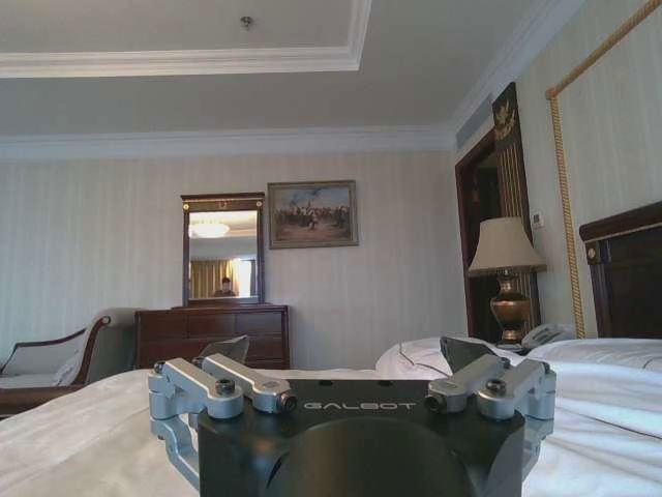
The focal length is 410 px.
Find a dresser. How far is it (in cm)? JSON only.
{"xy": [178, 331], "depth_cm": 291.7}
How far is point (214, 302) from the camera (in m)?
3.342
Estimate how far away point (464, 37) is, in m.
2.421
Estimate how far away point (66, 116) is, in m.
3.116
